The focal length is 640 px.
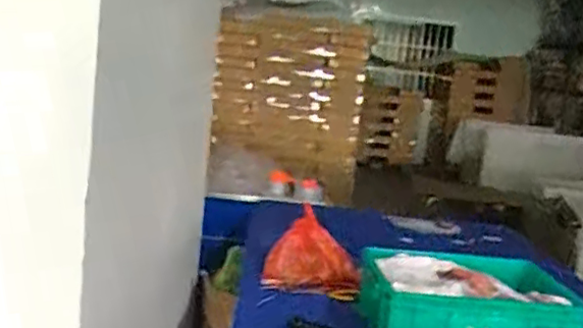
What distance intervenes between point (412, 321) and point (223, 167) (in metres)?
1.325

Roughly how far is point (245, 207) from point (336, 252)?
75.4 centimetres

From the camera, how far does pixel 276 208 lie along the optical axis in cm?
226.7

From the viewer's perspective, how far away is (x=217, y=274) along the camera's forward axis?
195.0 centimetres

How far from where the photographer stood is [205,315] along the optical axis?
77.64 inches

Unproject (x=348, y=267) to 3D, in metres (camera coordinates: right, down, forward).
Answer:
(0.136, 0.249, 1.547)

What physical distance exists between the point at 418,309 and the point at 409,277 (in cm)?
21.0

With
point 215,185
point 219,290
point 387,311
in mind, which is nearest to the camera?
point 387,311

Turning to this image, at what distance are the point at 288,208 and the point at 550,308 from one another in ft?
3.868

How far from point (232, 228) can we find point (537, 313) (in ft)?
4.068

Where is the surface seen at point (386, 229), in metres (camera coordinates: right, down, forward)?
(0.345, 0.239, 2.328)

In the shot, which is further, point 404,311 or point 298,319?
point 298,319

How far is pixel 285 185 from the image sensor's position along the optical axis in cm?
229.6

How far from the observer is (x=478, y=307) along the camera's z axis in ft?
3.912

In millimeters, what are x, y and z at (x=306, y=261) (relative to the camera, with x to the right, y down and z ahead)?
(35, 232, 1535)

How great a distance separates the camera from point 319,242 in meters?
1.567

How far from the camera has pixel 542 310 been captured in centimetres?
121.7

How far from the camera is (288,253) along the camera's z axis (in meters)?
1.520

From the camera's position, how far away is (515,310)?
47.26 inches

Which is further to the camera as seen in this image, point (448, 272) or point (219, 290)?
point (219, 290)

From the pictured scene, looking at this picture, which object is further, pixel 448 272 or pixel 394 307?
pixel 448 272

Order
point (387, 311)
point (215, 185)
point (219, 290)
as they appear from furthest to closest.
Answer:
point (215, 185), point (219, 290), point (387, 311)

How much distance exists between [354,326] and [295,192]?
102.3 centimetres
